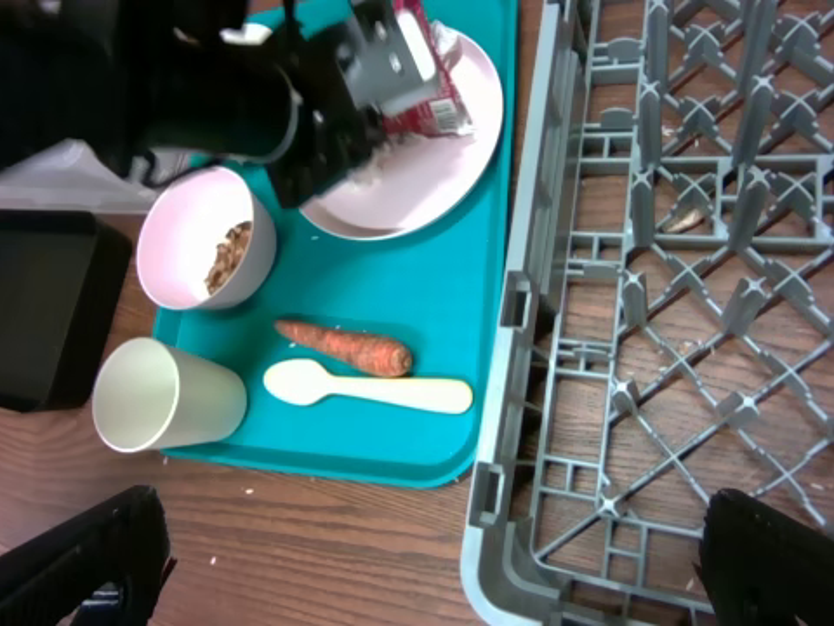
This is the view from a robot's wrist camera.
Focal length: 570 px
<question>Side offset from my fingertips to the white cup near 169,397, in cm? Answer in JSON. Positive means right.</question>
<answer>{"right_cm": -18.8}</answer>
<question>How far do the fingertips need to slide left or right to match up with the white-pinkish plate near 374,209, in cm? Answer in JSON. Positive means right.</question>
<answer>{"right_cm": -4.8}</answer>
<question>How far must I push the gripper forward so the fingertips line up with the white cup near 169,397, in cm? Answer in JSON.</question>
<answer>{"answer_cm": 26.3}</answer>
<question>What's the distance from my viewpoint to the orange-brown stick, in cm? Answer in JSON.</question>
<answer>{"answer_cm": 38.5}</answer>
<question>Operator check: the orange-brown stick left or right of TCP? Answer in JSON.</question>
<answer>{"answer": "left"}</answer>
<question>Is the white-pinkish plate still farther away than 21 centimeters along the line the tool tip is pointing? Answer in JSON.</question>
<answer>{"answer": true}</answer>
